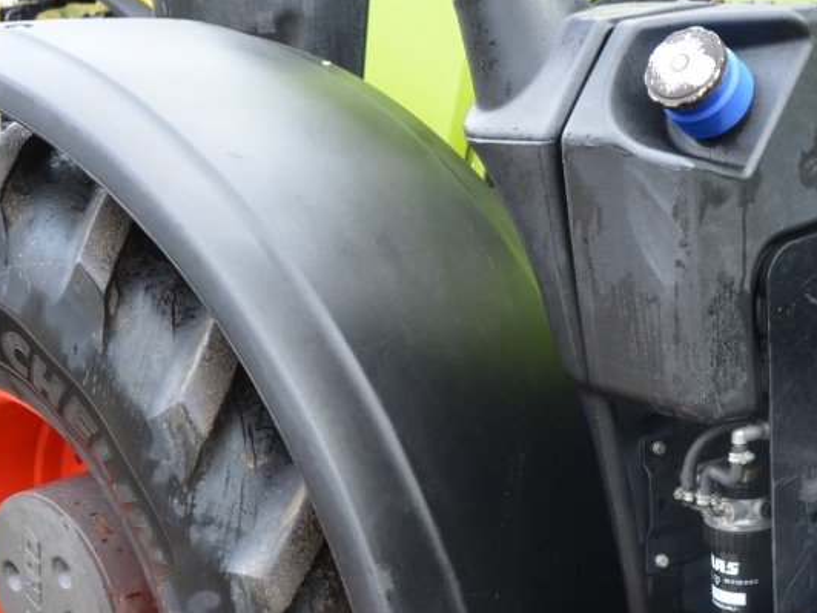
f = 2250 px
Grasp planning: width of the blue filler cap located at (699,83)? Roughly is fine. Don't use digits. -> thirteen centimetres
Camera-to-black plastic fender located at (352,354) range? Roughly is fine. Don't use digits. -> three hundred twenty-seven centimetres
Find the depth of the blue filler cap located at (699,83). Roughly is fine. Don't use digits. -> three hundred five centimetres
